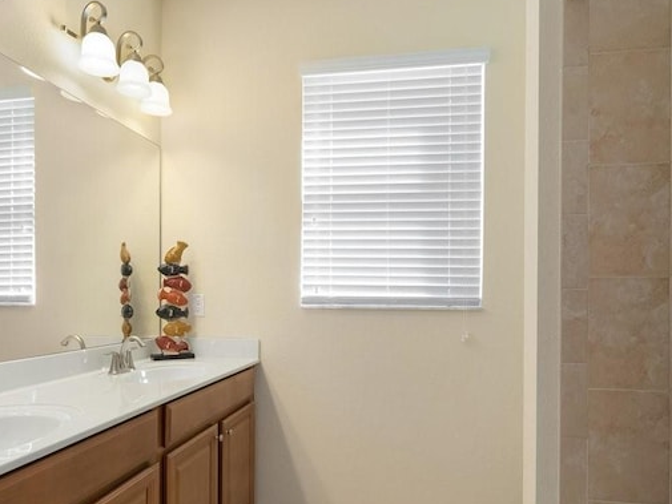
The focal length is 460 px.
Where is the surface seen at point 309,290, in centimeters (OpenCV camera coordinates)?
(-13, 20, 230)

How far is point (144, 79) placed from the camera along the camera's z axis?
2.10m

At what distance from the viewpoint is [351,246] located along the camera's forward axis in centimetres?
227

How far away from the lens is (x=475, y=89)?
221cm

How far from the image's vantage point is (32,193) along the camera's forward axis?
1.65 meters

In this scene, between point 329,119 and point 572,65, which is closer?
point 572,65

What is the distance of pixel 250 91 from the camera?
7.87 feet

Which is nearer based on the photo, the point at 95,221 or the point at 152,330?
the point at 95,221

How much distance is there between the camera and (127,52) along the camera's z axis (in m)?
2.14

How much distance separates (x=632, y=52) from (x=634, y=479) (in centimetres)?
114

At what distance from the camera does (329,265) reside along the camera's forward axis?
7.50 ft

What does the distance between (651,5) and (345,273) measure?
1.49m

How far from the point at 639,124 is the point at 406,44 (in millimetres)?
1300

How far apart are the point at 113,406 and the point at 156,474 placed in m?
0.28

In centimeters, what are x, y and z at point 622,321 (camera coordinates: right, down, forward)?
(77, 19, 124)

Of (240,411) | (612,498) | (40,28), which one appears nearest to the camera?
(612,498)

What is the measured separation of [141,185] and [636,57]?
205 cm

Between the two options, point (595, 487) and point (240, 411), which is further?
point (240, 411)

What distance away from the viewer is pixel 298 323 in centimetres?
229

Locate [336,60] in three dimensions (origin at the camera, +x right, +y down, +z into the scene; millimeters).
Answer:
(-1, -935, 2310)

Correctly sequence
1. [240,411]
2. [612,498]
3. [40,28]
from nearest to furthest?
[612,498] → [40,28] → [240,411]

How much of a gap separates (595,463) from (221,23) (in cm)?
250

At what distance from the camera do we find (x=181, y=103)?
2.47 meters
